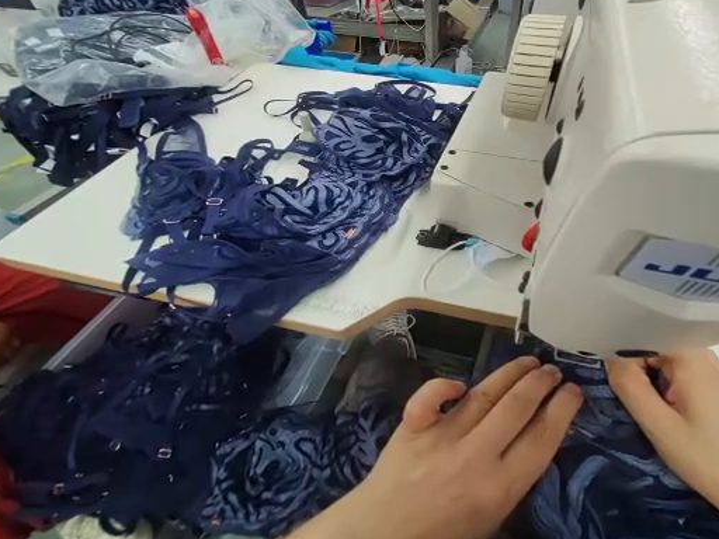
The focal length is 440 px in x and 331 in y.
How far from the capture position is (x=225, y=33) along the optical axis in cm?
76.6

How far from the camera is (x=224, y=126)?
68.5cm

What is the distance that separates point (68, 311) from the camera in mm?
988

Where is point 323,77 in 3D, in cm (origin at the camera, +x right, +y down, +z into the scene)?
(-6.8, -44.6, 73.2)

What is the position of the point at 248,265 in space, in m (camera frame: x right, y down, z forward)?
(-0.106, -0.009, 0.479)

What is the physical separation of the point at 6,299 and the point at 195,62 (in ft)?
2.15

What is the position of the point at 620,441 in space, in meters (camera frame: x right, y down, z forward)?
(0.150, 0.128, 0.266)

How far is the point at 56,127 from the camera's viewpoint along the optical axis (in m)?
0.73

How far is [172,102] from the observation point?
669 mm

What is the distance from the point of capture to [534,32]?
0.17 metres

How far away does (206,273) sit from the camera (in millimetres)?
494

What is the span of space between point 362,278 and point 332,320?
61 millimetres

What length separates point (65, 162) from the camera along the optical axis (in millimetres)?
755

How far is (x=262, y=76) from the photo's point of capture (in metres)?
0.75
